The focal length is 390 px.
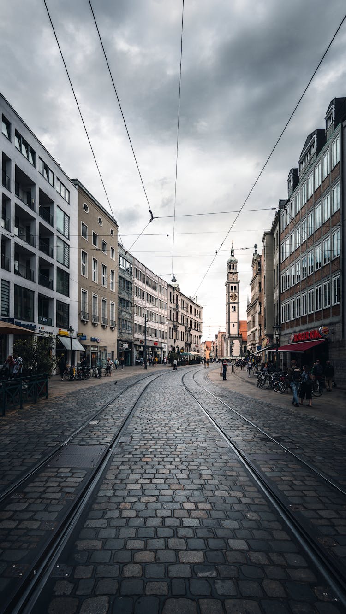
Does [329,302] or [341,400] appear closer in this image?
[341,400]

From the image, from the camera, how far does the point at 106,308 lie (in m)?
47.3

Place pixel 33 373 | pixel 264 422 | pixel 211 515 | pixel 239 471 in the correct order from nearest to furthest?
pixel 211 515, pixel 239 471, pixel 264 422, pixel 33 373

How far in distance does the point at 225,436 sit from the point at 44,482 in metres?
4.14

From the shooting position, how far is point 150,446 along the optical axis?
7387 mm

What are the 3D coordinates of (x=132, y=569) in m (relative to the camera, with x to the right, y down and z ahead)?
(-0.33, 2.15, 3.21)

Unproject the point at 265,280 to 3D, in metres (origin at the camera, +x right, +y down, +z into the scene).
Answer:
(12.01, -3.49, 51.31)

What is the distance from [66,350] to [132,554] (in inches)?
1359

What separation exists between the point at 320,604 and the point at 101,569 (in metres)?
1.70

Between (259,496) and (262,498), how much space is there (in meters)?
0.08

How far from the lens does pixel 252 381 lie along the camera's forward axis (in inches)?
1168

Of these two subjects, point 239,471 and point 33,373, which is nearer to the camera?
point 239,471

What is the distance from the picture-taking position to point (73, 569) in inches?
128

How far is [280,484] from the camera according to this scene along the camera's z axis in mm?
5363

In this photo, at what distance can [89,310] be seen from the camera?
42312 millimetres

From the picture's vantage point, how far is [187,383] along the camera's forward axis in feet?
85.2

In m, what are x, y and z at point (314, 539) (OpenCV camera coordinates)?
(1.36, 2.24, 3.79)

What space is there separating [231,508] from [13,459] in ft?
12.8

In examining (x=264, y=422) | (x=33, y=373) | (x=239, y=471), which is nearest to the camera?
(x=239, y=471)

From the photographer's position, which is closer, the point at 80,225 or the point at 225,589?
the point at 225,589

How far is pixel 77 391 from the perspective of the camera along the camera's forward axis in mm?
18750

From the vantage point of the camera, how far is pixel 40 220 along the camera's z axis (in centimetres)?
3148

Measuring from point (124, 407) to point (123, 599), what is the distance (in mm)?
10161
